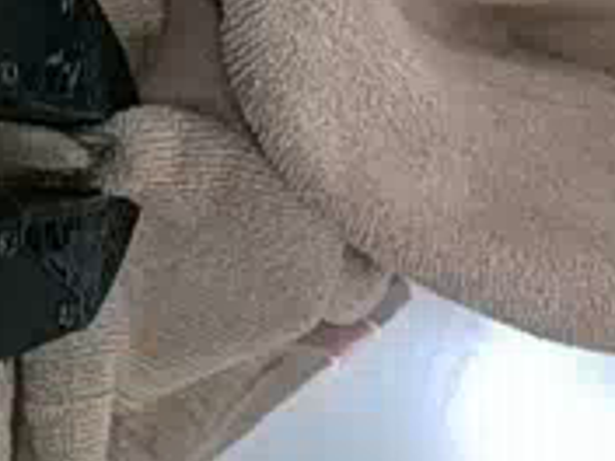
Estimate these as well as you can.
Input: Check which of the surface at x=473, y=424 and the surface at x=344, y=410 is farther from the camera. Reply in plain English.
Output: The surface at x=473, y=424 is farther.
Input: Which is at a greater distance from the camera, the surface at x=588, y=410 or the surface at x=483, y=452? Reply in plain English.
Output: The surface at x=588, y=410, by depth.
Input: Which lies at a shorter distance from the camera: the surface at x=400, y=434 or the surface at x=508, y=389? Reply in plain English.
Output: It's the surface at x=400, y=434.
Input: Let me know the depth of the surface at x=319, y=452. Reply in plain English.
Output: Roughly 0.325m from the viewpoint.
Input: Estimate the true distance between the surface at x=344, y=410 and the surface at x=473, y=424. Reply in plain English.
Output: Best guess: 0.127m.
